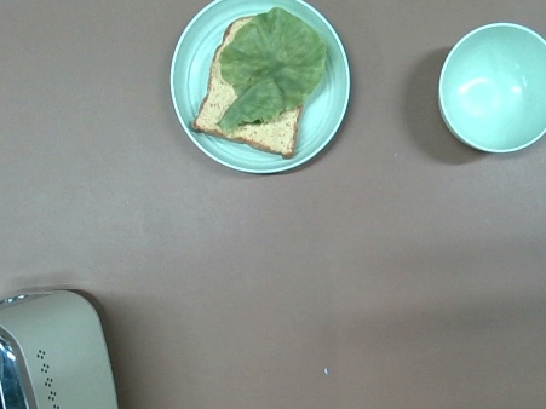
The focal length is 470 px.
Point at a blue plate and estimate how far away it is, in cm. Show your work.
Location: (200, 39)
Edges: (171, 81), (349, 81)
Apparent size = 349 - 171 = 178 px
Physical size ≈ 19.9 cm
Distance = focal length · physical size / apparent size = 470 · 19.9 / 178 = 52.5 cm
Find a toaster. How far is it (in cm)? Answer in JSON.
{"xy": [22, 407], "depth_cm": 39.5}
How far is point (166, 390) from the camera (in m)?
0.572
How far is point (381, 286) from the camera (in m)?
0.566
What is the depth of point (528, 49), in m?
0.506
